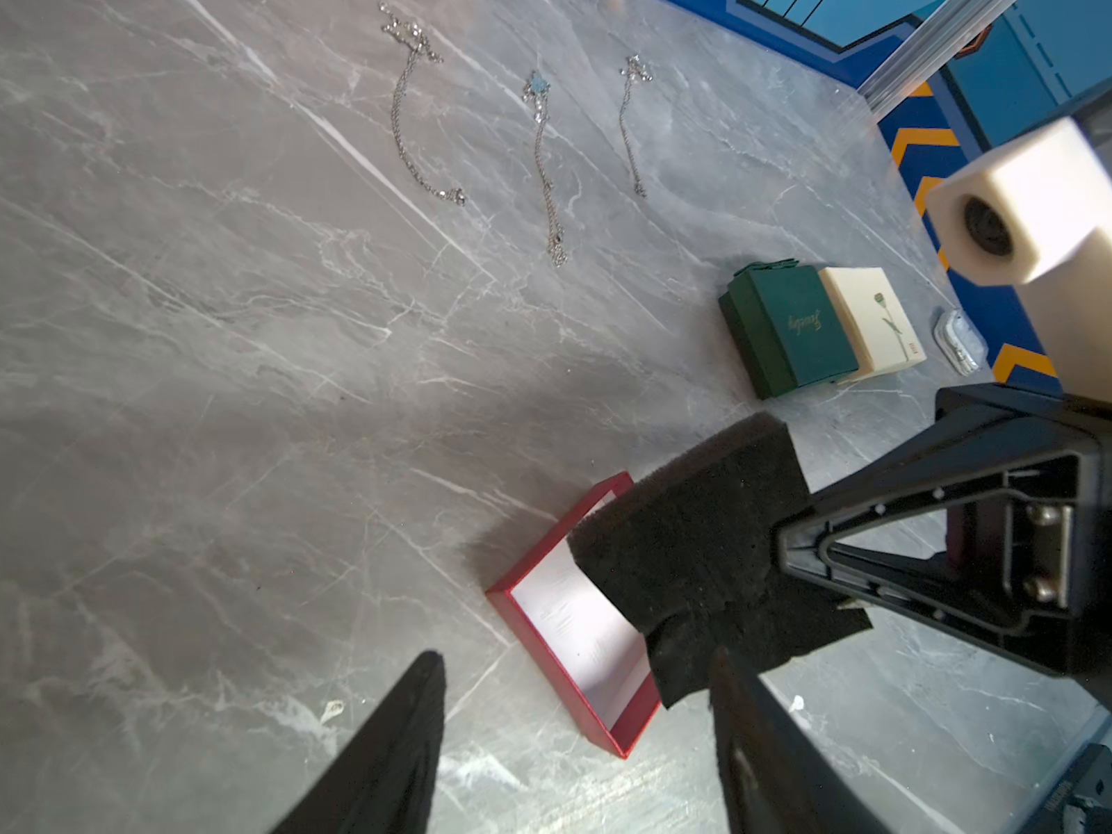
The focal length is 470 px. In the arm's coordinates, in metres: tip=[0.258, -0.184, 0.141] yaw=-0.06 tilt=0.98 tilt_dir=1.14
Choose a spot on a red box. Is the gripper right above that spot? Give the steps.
Red box: at (589, 650)
Spot straight below the gripper: (439, 651)
Offset right in the picture: about 0.072 m
Offset up in the picture: about -0.001 m
Picture right, in the arm's axes = (cos(yaw), sin(yaw)) = (cos(-0.06), sin(-0.06)) = (0.998, -0.060)
Picture up, in the arm's axes = (-sin(yaw), cos(yaw)) = (0.060, 0.998)
Move = offset right * picture right + offset up * picture up = 0.072 * (0.998, -0.060) + (-0.001) * (0.060, 0.998) = (0.072, -0.005) m
Target = tip + move = (0.258, -0.184) + (0.072, -0.005) = (0.330, -0.189) m
Length of the move = sqrt(0.072^2 + (-0.005)^2) = 0.072 m
Lined up (within 0.02 m)? 0.072 >= 0.02, so no
